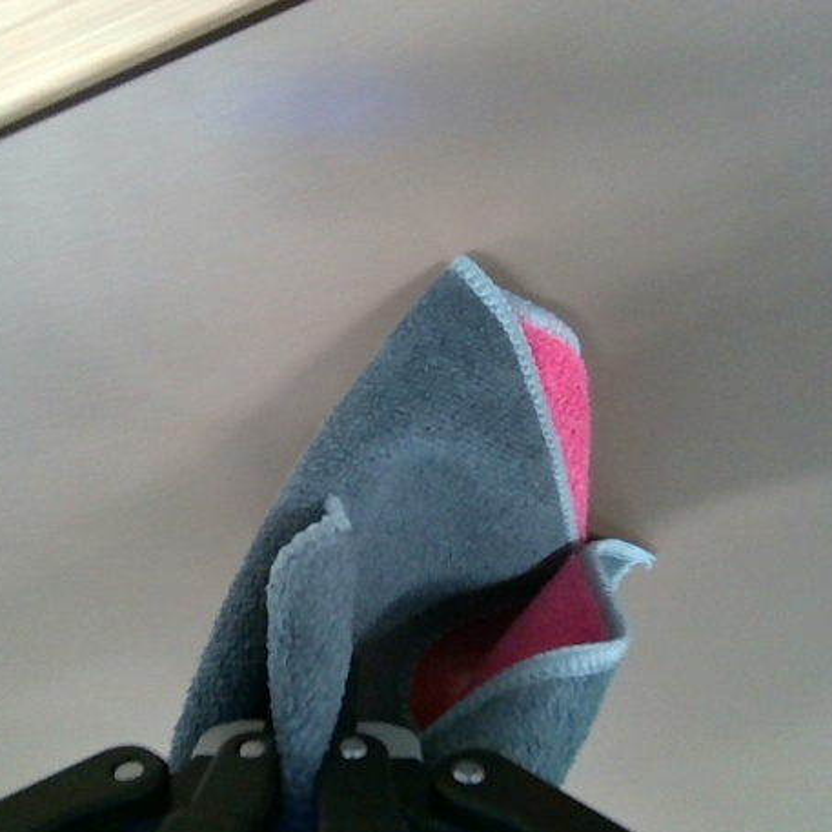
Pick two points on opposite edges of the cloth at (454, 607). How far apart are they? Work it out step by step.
Real size ≈ 8.5 cm
Endpoints: (278, 501), (601, 695)
Size in the image = √((601 − 278)² + (695 − 501)²) = 377 px
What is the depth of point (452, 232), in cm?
18.7
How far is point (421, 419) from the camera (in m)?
0.182
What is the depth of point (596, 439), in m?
0.217
